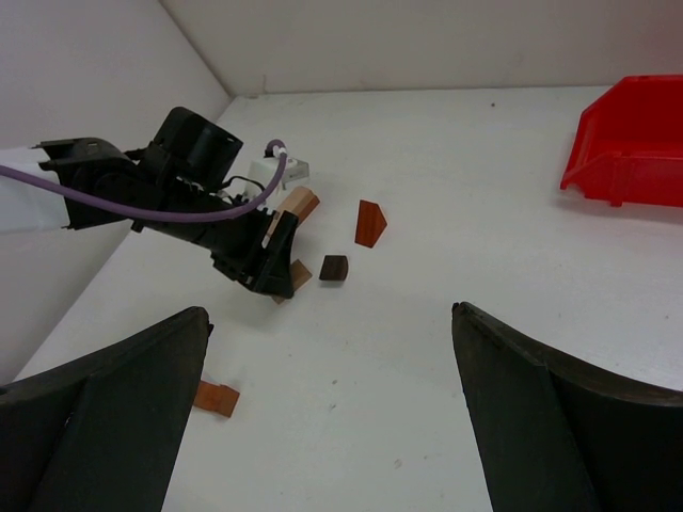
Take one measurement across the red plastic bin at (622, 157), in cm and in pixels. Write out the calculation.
Actual size ≈ 13.6 cm
Opposite edges: (621, 80), (621, 204)
Size in pixels = 204 − 80 = 124 px
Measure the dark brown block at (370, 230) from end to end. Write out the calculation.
Actual size ≈ 5.7 cm
Opposite edges: (369, 247), (374, 203)
Size in pixels = √((374 − 369)² + (247 − 203)²) = 44 px
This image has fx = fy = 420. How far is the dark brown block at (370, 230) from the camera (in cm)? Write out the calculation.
Depth = focal length × actual size / size in pixels = 420 × 5.7 / 44 = 54.4 cm
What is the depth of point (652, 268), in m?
0.404
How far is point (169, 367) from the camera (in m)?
0.116
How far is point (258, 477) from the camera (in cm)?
43.5
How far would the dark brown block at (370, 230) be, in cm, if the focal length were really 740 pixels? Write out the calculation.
Depth = focal length × actual size / size in pixels = 740 × 5.7 / 44 = 95.9 cm
